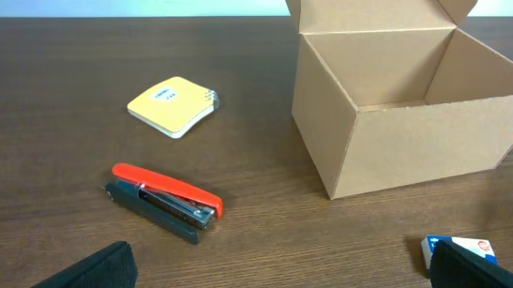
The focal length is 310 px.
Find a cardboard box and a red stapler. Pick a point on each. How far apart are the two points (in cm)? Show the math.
Cardboard box: pixel (401, 126), depth ≈ 23.8 cm
Red stapler: pixel (174, 204), depth ≈ 24.9 cm
Difference across the image ≈ 19.2 cm
Depth difference = 24.9 − 23.8 = 1.1 cm
Straight-line distance = √(difference across the image² + depth difference²) = √(19.2² + 1.1²) = 19.2 cm
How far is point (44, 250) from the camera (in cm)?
23.0
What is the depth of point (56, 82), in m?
0.384
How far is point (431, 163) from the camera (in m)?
0.287
